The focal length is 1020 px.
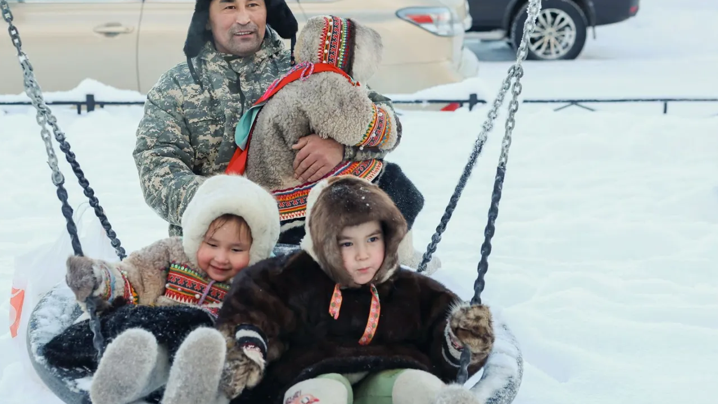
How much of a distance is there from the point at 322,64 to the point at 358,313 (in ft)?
2.60

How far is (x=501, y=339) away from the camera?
8.13ft

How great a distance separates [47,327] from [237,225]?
0.52 metres

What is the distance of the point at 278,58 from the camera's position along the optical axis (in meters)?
3.00

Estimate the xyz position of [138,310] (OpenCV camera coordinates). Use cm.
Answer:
(-50, 25, 230)

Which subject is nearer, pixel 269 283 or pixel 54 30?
pixel 269 283

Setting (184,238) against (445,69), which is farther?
(445,69)

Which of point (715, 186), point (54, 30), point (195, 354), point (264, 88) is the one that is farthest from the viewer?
point (54, 30)

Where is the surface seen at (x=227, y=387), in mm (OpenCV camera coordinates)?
(-262, 369, 2027)

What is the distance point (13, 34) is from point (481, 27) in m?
8.10

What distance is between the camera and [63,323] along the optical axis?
248 cm

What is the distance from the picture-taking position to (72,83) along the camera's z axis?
6.50 meters

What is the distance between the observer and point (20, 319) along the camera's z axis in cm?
301

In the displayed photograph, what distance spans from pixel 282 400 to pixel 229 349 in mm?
173

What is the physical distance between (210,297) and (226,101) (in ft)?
2.24

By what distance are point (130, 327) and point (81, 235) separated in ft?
3.52

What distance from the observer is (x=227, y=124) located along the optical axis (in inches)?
116

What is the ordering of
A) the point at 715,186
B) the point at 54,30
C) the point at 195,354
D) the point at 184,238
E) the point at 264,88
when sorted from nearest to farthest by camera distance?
the point at 195,354 < the point at 184,238 < the point at 264,88 < the point at 715,186 < the point at 54,30

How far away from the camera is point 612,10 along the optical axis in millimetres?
10048

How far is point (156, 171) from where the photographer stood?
9.16 feet

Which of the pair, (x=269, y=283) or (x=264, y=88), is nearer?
(x=269, y=283)

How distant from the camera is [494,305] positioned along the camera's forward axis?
3644 millimetres

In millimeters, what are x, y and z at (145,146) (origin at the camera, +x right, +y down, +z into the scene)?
(-605, -157, 2874)
